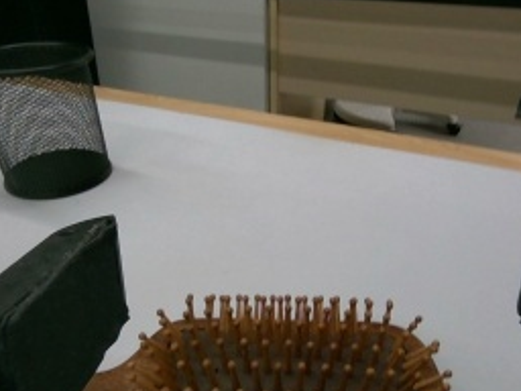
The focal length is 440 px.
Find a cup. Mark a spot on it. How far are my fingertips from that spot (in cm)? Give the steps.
Where the fingertips would meet: pixel (316, 231), depth ≈ 11.2 cm
Cup: pixel (27, 78), depth ≈ 28.8 cm
Forward = object depth − fingertip depth = 28.8 − 11.2 = 17.6 cm
Right of the fingertips ≈ -17.5 cm
Down from the fingertips ≈ -9.0 cm
Distance = √(forward² + right² + down²) = √(17.6² + (-17.5)² + (-9.0)²) = 26.4 cm
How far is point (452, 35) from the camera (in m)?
1.249
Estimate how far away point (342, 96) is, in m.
1.492
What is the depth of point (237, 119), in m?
0.541
